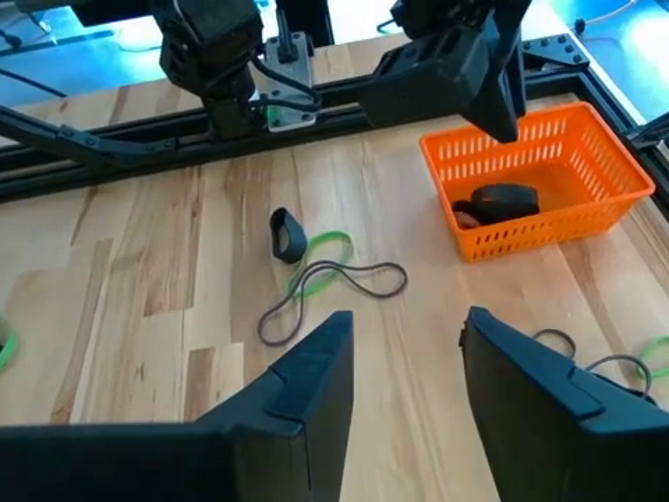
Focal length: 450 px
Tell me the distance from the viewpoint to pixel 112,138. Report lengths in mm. approximately 521 millimetres
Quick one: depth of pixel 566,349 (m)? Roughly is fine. approximately 0.31 metres
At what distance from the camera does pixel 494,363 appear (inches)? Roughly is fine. approximately 3 inches
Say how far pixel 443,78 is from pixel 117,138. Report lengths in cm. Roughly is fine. approximately 45 centimetres
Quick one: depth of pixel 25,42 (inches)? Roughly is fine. approximately 103 inches
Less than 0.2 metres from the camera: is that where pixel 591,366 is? no
